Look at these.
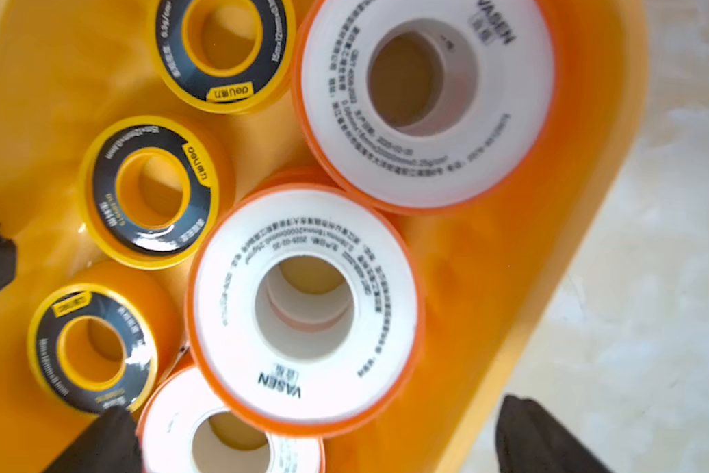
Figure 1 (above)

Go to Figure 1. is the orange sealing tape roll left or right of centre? left
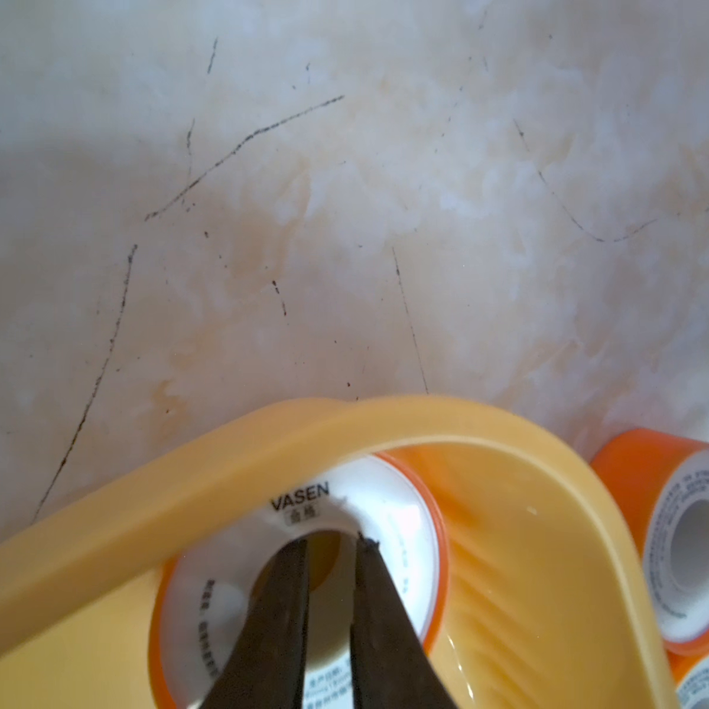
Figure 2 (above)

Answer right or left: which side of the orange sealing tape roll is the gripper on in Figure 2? left
